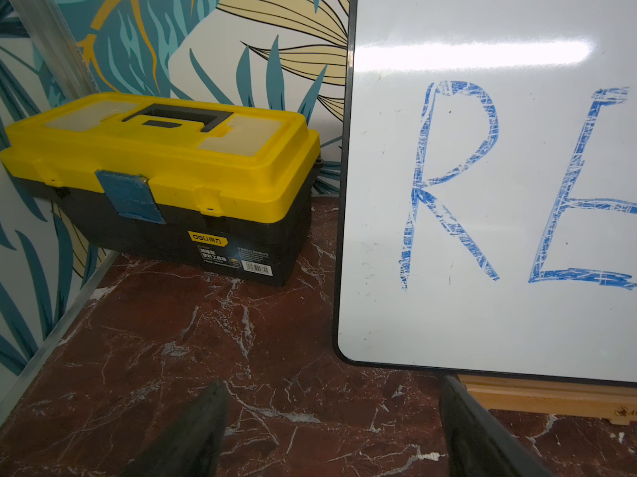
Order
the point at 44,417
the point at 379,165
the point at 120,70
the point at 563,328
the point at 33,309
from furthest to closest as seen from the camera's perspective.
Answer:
the point at 120,70 → the point at 33,309 → the point at 44,417 → the point at 563,328 → the point at 379,165

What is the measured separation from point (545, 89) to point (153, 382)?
0.437 metres

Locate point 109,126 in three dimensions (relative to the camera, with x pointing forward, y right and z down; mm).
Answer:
(336, -251, -126)

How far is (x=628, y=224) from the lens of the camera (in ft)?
0.687

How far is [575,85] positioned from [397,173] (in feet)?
0.442

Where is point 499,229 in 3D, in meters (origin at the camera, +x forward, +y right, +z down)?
(0.213, 0.150, -0.007)

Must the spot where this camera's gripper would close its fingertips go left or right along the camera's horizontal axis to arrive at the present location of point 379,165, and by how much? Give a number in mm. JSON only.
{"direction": "right", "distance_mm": 42}

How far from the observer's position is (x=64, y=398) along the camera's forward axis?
0.968ft

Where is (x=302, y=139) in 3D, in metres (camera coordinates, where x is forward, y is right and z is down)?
(0.343, -0.019, -0.118)

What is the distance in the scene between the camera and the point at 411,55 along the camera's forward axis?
0.597ft

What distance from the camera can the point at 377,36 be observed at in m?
0.181

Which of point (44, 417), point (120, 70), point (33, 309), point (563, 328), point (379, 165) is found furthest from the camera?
point (120, 70)

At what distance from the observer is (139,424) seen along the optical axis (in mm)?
275

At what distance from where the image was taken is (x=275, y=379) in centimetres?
30.0

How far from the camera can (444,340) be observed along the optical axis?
0.242 metres

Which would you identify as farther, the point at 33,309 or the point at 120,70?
the point at 120,70

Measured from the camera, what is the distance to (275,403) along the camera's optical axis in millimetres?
283

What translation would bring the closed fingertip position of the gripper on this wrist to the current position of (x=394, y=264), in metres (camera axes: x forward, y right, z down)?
(0.124, 0.058, -0.029)

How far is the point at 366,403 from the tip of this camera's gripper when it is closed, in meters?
0.221

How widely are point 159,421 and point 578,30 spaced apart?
0.461 m

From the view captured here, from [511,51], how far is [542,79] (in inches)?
1.15

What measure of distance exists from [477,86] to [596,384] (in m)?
0.273

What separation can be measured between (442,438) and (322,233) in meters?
0.304

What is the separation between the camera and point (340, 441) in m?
0.258

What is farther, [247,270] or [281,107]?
[281,107]

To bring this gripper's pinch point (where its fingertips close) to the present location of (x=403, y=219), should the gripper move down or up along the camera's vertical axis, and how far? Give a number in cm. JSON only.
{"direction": "up", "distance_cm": 6.4}

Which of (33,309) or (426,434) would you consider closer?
(426,434)
